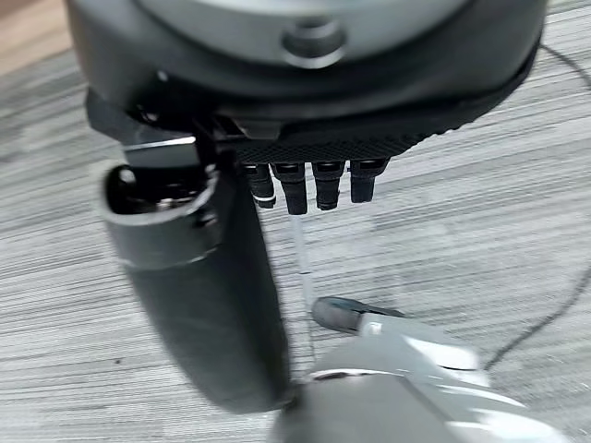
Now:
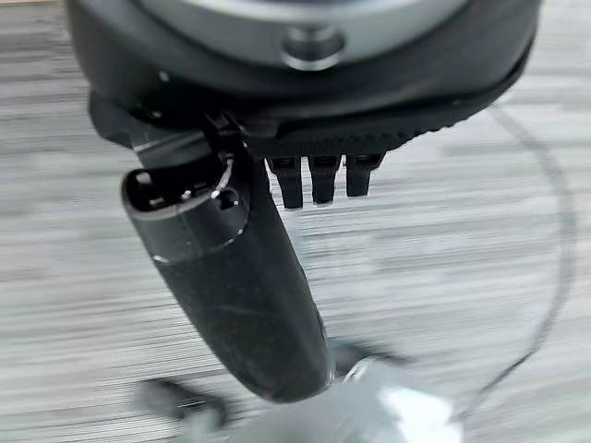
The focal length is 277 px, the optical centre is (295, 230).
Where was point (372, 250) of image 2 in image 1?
[370, 205]
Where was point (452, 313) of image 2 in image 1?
[465, 268]
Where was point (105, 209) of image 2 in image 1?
hidden
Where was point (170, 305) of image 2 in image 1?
hidden
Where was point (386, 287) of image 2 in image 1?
[387, 243]
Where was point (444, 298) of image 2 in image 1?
[456, 252]
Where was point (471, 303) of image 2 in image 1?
[490, 255]
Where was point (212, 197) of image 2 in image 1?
moved
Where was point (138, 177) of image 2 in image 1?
on the gripper
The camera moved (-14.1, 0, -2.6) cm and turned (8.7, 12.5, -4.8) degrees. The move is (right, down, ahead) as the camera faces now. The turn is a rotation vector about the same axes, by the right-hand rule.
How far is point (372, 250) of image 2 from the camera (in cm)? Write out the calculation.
Match in image 1: (370, 205)
Lens distortion: small
Corrected for the turn = (370, 205) rotated by (-8.7, -12.5, 4.8) degrees = (308, 251)
Disparity in x = 308 - 372 = -64 px
Pixels from centre = 308 - 295 = 13 px
Depth = (focal length * move right - pixels from centre * move ahead) / disparity = (277 * (-14.1) - 13 * (-2.6)) / (-64) = (-3905.7 - (-33.8)) / (-64) = -3871.9 / (-64) = 60.5 cm
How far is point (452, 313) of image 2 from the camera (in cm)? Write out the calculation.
Match in image 1: (465, 268)
Lens distortion: small
Corrected for the turn = (465, 268) rotated by (-8.7, -12.5, 4.8) degrees = (390, 317)
Disparity in x = 390 - 452 = -62 px
Pixels from centre = 390 - 295 = 95 px
Depth = (focal length * move right - pixels from centre * move ahead) / disparity = (277 * (-14.1) - 95 * (-2.6)) / (-62) = (-3905.7 - (-247)) / (-62) = -3658.7 / (-62) = 59.0 cm
